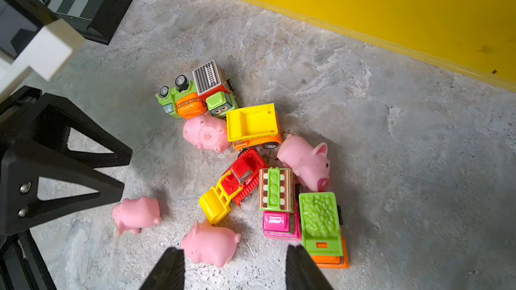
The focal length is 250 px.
Q1. how far till the fingertips are even with the pink pig at (307, 160)
A1. 89 mm.

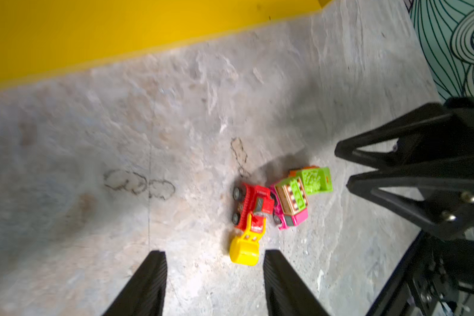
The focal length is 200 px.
Q2. how far till the fingertips are even with the red toy vehicle
A2. 84 mm.

